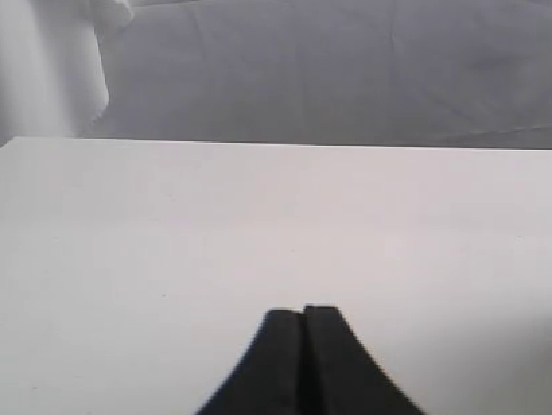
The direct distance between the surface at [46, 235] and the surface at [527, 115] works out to sixty-nine centimetres.
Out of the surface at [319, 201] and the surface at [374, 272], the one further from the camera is the surface at [319, 201].
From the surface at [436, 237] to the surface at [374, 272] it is seven centimetres.
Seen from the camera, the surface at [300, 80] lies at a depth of ninety-three centimetres.
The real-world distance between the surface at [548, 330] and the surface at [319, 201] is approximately twenty-two centimetres.
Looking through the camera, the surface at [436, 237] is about fifty-one centimetres away.
